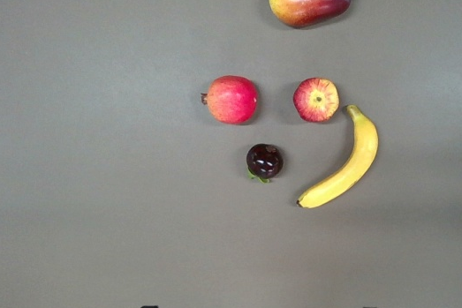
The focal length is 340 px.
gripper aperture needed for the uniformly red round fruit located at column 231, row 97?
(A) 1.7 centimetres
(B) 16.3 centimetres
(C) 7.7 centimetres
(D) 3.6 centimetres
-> C
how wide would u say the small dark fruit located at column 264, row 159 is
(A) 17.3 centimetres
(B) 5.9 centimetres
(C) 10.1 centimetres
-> B
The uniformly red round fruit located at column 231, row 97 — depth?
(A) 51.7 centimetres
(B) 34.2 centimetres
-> A
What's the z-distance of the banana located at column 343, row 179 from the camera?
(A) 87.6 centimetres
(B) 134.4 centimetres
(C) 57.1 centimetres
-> C
